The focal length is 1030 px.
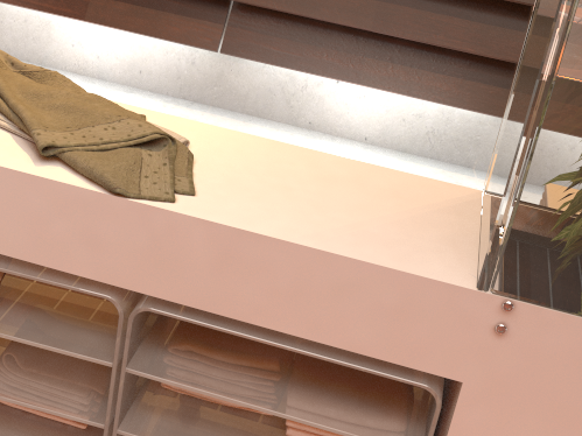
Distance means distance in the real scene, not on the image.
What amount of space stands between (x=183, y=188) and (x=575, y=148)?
0.57m

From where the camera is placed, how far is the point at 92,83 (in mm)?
3734

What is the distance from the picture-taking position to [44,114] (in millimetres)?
1661

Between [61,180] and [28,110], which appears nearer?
[61,180]

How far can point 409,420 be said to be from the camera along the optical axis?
5.46 feet

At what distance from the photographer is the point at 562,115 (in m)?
1.33

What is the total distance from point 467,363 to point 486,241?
18 centimetres

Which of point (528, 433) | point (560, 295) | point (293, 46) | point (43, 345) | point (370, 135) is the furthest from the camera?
point (370, 135)

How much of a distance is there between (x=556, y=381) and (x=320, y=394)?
0.38 metres

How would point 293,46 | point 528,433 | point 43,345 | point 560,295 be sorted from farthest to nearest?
point 293,46
point 43,345
point 528,433
point 560,295

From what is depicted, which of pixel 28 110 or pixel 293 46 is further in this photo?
pixel 293 46

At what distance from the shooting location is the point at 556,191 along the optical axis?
4.52 ft

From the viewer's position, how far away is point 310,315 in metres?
1.53

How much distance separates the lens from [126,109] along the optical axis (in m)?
1.81

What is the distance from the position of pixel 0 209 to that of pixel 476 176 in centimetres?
231

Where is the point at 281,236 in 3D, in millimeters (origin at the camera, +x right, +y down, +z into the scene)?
(-14, 26, 1498)

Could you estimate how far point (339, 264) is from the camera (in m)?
1.49

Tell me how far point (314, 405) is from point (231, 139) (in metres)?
0.47

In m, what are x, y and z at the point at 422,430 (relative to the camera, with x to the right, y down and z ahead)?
(0.20, 0.33, 1.65)

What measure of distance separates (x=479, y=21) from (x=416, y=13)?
20 centimetres

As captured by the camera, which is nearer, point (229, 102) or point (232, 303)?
point (232, 303)

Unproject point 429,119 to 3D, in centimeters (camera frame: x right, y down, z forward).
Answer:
(48, -34, 361)

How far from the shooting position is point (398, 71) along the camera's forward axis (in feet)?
11.2
